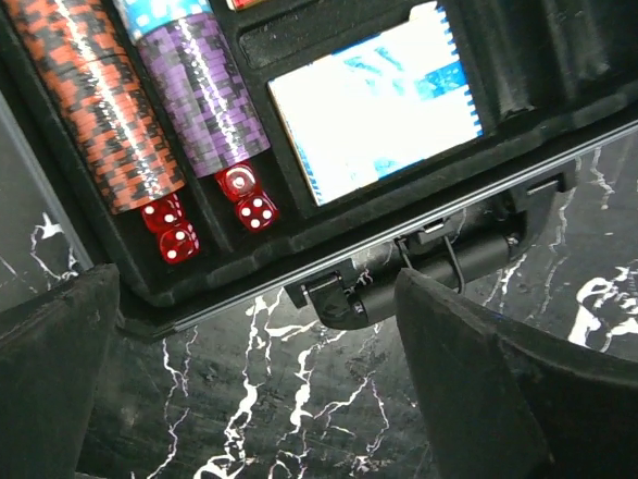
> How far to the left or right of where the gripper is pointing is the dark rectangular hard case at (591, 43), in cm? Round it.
right 18 cm
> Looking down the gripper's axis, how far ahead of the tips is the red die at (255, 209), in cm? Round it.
8 cm
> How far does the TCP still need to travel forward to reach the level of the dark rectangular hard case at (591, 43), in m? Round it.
0.15 m
